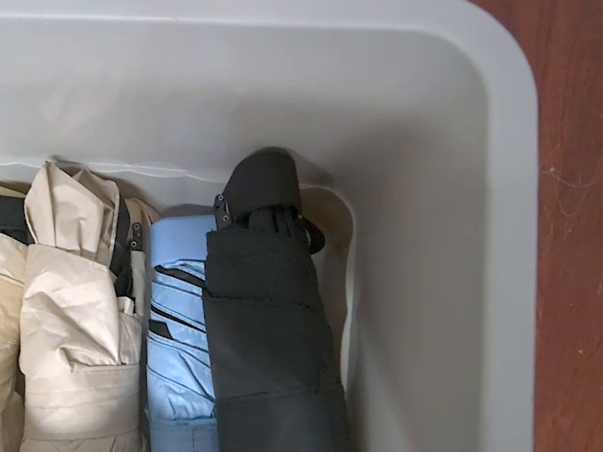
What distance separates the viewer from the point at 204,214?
0.250 metres

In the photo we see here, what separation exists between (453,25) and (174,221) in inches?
5.64

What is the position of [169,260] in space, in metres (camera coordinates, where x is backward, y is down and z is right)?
(-0.232, 0.016, -0.068)

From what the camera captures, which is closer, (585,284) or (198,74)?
(198,74)

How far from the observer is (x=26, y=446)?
182 mm

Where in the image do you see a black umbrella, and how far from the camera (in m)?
(277, 370), 0.177 m

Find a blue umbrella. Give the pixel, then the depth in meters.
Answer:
[180,350], 0.216 meters

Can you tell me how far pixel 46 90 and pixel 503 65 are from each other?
152mm

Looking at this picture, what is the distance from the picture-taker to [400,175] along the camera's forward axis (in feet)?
0.661

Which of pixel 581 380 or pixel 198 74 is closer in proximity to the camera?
pixel 198 74

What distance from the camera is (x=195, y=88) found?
17.6 cm

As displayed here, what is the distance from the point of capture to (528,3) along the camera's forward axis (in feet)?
1.114

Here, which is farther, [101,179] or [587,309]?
[587,309]

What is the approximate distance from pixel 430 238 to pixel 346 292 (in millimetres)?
74

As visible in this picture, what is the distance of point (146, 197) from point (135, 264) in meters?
0.035

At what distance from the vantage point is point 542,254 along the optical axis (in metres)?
0.299

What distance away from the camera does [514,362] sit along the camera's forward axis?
13.2 cm

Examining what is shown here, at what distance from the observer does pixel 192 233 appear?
0.237 meters

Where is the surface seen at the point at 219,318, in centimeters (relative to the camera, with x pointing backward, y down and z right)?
(-19.0, 3.6, -3.4)
